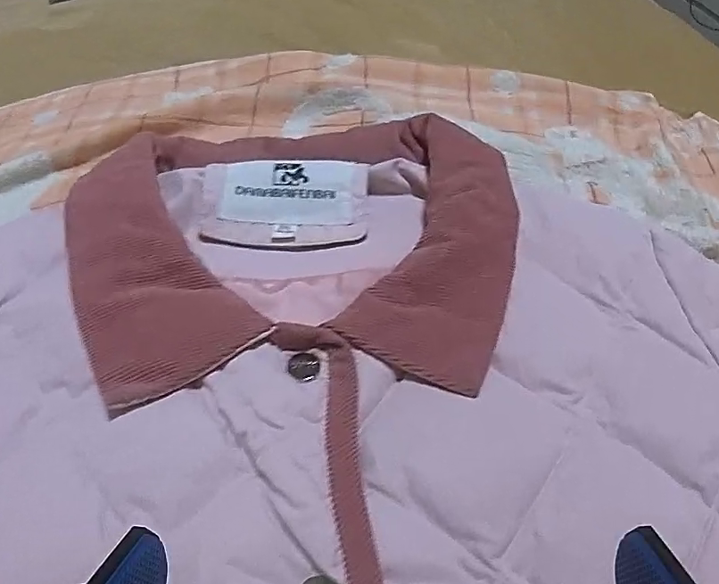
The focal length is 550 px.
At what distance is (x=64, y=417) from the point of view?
7.68 inches

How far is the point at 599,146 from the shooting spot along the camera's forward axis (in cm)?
38.1

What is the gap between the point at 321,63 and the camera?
1.373 ft

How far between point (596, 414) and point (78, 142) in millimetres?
375

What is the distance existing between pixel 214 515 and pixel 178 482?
1.9cm

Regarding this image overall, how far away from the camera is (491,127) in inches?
15.28

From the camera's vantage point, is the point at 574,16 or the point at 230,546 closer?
the point at 230,546

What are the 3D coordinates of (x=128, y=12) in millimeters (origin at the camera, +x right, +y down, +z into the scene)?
(-286, -359, 583)

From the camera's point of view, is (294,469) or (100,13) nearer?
(294,469)

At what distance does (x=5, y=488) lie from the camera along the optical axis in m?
0.171

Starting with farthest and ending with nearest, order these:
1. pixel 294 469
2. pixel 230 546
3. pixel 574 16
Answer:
pixel 574 16, pixel 294 469, pixel 230 546

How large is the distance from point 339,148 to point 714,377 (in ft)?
0.782

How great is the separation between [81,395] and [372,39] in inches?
17.38

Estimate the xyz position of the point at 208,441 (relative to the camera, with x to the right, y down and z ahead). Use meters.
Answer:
(-0.057, 0.054, 0.194)

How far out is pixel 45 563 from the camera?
154 millimetres

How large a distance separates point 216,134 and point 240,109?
0.091ft

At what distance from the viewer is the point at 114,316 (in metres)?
0.224

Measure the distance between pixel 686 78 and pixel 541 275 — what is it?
0.522 metres

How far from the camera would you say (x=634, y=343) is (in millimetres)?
233

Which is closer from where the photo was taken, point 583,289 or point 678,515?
point 678,515

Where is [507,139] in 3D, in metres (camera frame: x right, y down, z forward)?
(0.104, -0.113, 0.379)

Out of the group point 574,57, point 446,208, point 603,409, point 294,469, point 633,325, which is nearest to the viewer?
point 294,469

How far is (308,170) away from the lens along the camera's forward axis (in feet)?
0.990
